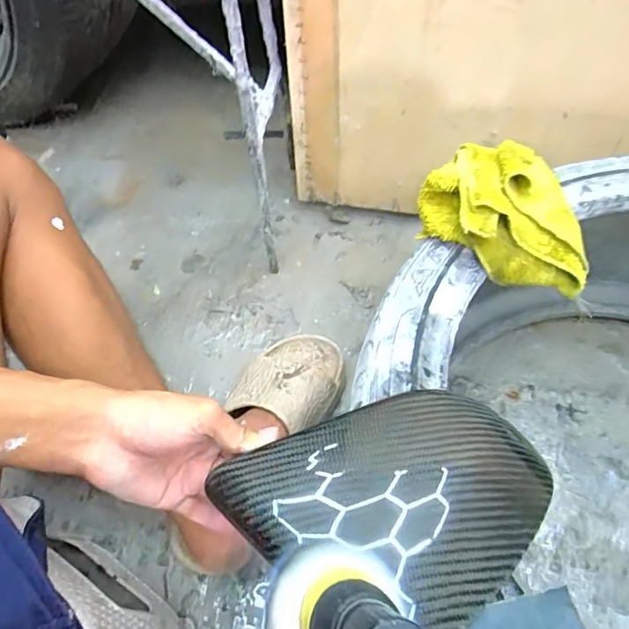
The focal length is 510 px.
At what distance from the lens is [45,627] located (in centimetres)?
33.5

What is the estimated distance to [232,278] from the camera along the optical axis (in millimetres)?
759

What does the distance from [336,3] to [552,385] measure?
52.1 centimetres

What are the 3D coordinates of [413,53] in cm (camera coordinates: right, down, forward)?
(11.7, -31.0, 60.1)

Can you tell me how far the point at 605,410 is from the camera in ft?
1.986

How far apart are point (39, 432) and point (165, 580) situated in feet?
0.970

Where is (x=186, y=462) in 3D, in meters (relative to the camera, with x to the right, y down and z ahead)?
(-0.096, 0.111, 0.381)

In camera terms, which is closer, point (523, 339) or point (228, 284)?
point (523, 339)

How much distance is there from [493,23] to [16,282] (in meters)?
0.550

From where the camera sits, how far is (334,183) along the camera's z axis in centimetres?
76.3

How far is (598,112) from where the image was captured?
0.596 metres

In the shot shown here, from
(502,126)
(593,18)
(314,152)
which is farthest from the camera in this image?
(314,152)

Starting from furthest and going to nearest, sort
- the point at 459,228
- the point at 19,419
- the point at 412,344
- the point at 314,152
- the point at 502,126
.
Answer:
the point at 314,152 → the point at 502,126 → the point at 459,228 → the point at 412,344 → the point at 19,419

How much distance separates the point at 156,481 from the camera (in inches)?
14.51

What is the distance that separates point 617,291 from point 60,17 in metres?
0.895

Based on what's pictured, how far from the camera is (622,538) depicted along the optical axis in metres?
0.518

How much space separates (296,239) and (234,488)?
510mm

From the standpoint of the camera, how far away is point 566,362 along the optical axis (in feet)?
2.105

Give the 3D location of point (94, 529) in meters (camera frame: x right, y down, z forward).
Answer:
(-0.249, 0.243, 0.575)

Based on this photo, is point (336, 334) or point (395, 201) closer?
point (336, 334)

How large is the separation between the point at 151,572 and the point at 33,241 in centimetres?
36.2

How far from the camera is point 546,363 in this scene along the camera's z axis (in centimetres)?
64.3

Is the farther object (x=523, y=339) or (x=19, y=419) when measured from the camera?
(x=523, y=339)
